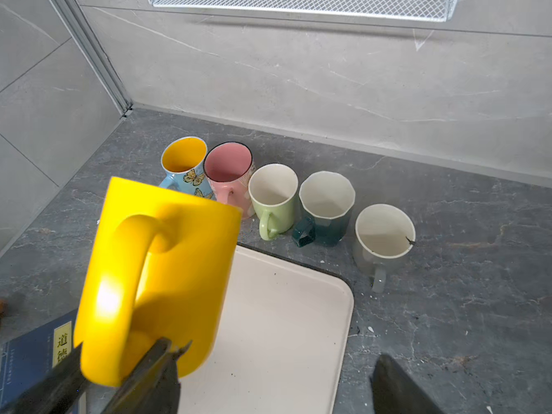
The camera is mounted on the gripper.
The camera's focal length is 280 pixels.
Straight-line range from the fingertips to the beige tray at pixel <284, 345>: 35.5 centimeters.
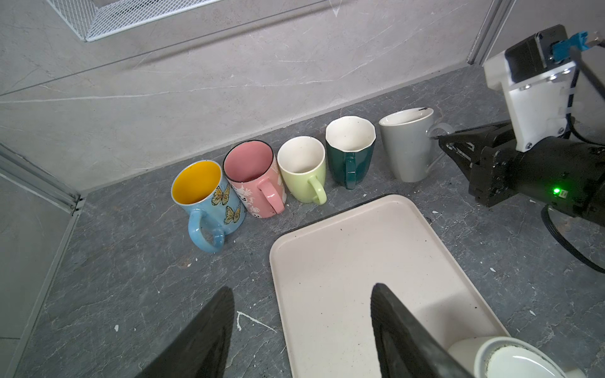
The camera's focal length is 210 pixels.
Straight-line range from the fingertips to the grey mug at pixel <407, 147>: 31.2 centimeters.
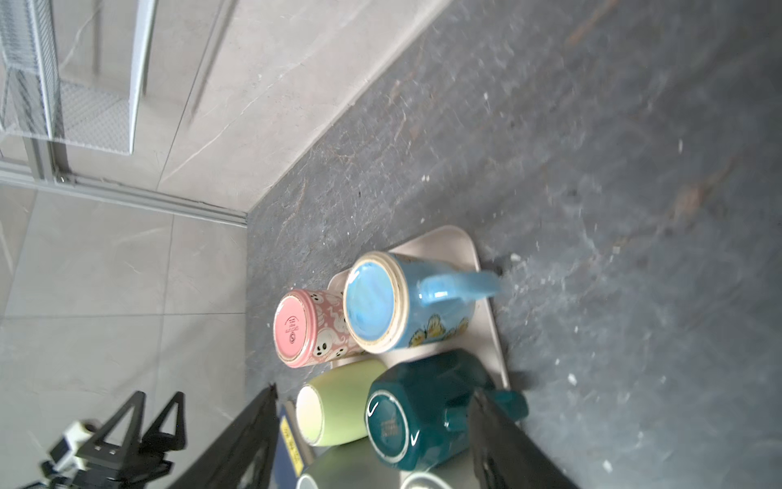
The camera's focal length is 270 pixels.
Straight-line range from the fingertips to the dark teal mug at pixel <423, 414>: 13.1 centimeters.
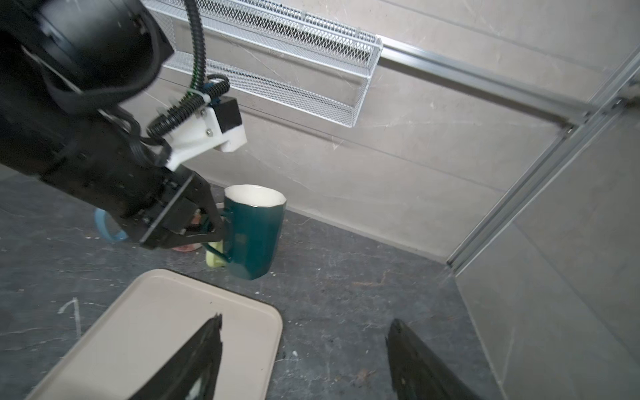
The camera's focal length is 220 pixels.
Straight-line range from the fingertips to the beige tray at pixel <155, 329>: 37.8 centimeters.
